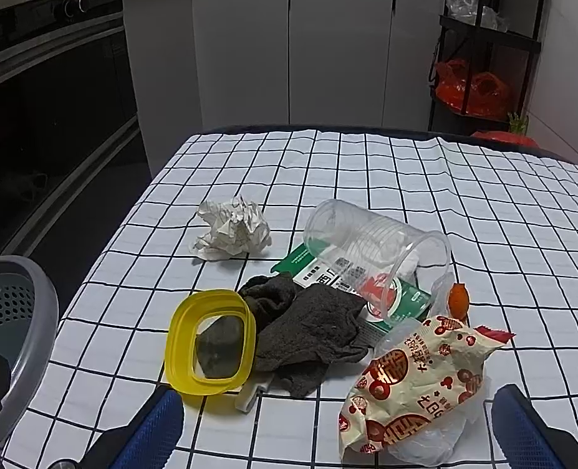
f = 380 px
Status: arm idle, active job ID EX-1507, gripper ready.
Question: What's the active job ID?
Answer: EX-1507

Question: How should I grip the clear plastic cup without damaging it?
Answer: Gently, so it doesn't get crushed

Question: Tell me the depth offset from the dark grey rag seen at <311, 329> to the spot at pixel <40, 129>. Give it in m. A rough figure will do. Answer in JSON.
Answer: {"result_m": 0.33}

Question: Tell me how much more distant the spot at pixel <345, 21> is than the snack wrapper seen at <417, 385>. Give it in m. A rough figure will do. Answer in JSON.
Answer: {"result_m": 1.02}

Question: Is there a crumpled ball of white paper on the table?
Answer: Yes, a crumpled white paper ball is lying on the table.

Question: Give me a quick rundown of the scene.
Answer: A table with a white and black grid cover holds a loose pile of mixed items, including a dark cloth, a clear plastic cup, a yellow-rimmed item and crumpled packaging. Grey cabinet-like panels and a black rack with red plastic bags are in the background.

Question: Compared with the spot at pixel <213, 443>, is the yellow-rimmed lid seen at <177, 347> farther from the camera? Answer in JSON.
Answer: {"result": true}

